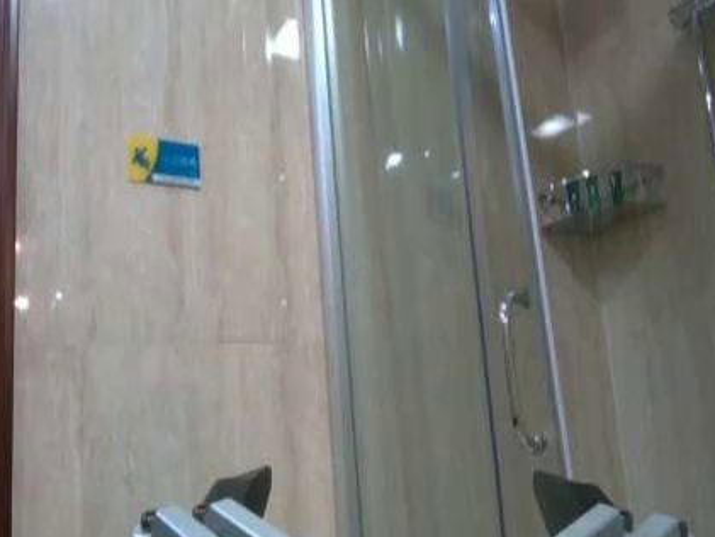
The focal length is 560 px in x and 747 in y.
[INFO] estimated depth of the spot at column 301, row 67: 116.5 centimeters
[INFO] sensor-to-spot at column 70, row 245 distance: 88.4 centimeters
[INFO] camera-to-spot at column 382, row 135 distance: 105.2 centimeters
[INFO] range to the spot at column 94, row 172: 92.3 centimeters
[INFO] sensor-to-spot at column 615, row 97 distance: 156.2 centimeters
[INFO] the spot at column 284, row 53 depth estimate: 115.0 centimeters
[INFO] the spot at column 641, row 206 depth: 145.8 centimeters
